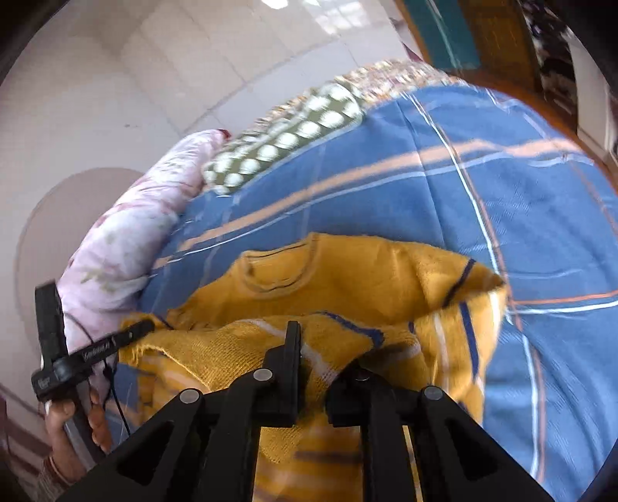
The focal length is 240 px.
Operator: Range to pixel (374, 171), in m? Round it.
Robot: 0.32 meters.
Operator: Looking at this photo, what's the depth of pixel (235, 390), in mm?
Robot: 69 millimeters.
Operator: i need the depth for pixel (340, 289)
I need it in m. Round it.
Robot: 0.22 meters.
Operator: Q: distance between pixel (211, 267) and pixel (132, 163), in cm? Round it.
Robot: 186 centimeters.
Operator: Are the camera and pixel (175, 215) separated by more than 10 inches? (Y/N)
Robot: Y.
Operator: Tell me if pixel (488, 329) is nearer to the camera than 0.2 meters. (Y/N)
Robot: Y.
